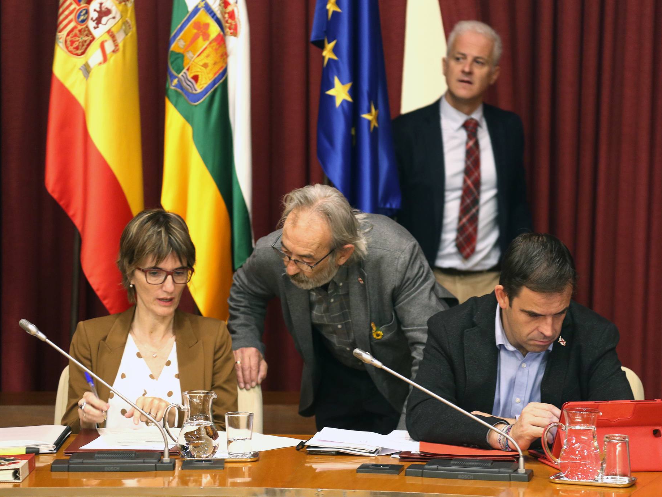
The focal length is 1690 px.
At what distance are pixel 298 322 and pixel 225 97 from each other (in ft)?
5.59

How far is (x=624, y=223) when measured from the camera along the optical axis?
26.2 feet

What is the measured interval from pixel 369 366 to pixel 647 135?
2652 millimetres

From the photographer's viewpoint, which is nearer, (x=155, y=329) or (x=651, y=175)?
(x=155, y=329)

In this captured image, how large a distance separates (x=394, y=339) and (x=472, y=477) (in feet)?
6.21

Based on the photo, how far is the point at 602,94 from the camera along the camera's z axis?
801cm

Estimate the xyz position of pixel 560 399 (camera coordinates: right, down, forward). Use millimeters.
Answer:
(638, 418, 4689)

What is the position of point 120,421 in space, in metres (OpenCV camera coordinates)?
(-0.65, 0.54, 5.23)

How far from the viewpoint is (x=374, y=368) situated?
5.79 metres

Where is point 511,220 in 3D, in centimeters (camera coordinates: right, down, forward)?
(80, -13, 749)

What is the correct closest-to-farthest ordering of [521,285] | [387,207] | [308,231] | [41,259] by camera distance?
[521,285] < [308,231] < [387,207] < [41,259]

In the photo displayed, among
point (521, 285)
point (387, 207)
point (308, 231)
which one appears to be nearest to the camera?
point (521, 285)

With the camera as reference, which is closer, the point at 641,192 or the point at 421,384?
the point at 421,384

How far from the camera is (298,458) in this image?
4.29 metres

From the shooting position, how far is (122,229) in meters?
7.32

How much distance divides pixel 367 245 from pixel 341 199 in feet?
0.85

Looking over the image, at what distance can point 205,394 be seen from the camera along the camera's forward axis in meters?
4.26

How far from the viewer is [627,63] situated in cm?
785

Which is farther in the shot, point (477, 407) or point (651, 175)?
point (651, 175)

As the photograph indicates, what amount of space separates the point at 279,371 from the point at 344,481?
4663mm

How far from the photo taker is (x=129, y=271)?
5.35 meters

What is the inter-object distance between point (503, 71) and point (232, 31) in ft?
4.88

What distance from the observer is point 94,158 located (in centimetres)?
717
